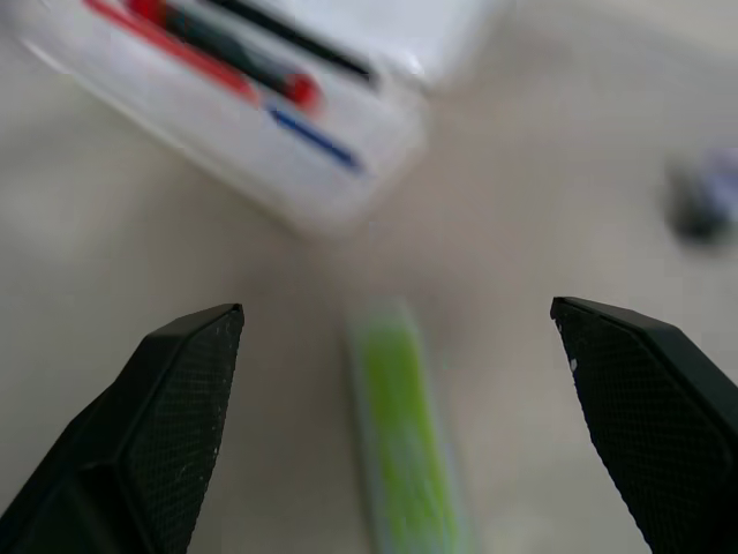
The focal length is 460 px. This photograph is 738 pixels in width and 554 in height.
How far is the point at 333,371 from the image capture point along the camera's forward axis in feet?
0.53

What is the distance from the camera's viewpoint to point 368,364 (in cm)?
16.5

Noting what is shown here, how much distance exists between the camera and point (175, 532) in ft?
0.21

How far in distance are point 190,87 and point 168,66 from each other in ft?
0.07

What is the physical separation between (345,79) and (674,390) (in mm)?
209

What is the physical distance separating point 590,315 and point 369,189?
12.6cm

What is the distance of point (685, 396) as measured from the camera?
0.06 meters

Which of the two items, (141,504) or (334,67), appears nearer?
(141,504)

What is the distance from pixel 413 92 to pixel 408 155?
4.0cm

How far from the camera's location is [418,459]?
0.496 feet

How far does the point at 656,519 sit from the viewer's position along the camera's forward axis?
0.219 feet

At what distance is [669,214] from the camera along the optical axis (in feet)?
0.68

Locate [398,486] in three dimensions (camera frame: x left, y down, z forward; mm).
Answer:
(-12, 69, 147)

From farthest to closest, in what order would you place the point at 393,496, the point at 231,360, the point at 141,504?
the point at 393,496 → the point at 231,360 → the point at 141,504

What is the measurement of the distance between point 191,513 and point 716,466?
0.242 feet

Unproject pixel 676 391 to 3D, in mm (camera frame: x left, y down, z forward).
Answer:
(-44, 16, 64)

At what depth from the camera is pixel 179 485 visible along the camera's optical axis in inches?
2.62

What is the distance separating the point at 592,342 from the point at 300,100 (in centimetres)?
18.2

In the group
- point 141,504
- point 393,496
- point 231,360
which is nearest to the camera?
point 141,504

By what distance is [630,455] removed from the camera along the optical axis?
73 millimetres

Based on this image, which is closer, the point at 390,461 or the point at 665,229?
the point at 390,461

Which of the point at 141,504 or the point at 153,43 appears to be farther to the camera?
the point at 153,43

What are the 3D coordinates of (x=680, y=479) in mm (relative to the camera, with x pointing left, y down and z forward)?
(-44, 28, 63)
